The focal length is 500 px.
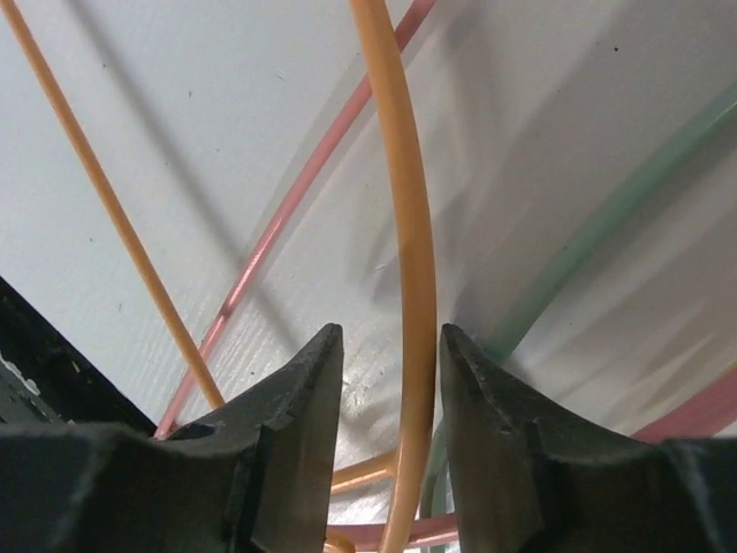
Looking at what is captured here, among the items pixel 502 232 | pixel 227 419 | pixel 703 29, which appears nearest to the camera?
pixel 227 419

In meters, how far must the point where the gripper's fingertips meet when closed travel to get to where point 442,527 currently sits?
0.063

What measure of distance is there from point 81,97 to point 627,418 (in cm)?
20.9

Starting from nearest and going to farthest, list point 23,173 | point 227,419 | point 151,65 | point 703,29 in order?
point 227,419
point 703,29
point 151,65
point 23,173

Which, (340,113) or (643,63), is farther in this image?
(340,113)

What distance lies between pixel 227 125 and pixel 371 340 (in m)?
0.083

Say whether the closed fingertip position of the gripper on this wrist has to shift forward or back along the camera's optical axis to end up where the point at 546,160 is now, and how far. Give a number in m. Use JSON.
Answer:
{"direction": "back", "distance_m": 0.026}

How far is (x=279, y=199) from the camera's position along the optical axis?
16.0cm

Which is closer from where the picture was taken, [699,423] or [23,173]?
[699,423]

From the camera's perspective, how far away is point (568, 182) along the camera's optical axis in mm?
122

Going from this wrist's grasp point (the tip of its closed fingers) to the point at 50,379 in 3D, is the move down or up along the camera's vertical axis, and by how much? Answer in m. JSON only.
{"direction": "down", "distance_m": 0.033}

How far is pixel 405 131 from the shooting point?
11.2 cm

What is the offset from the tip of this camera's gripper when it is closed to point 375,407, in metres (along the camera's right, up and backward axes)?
(-0.005, -0.027, -0.019)

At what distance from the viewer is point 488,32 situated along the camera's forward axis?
12.0cm

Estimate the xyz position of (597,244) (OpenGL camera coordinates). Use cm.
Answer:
(5.7, 0.8, -12.1)

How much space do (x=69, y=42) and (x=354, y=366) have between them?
0.149 meters

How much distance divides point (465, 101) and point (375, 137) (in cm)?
2.7

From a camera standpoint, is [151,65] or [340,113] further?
[151,65]

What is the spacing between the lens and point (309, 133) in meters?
0.149

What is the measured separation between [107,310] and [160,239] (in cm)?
4.9

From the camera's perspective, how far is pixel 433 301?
12.1 centimetres

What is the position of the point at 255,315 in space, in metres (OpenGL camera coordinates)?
(-0.040, -0.014, -0.178)

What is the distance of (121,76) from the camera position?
17.2cm

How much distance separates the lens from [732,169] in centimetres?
10.7

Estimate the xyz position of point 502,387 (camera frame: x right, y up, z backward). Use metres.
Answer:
(0.026, -0.021, -0.094)

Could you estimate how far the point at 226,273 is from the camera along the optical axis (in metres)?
0.178

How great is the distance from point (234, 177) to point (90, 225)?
0.075 meters
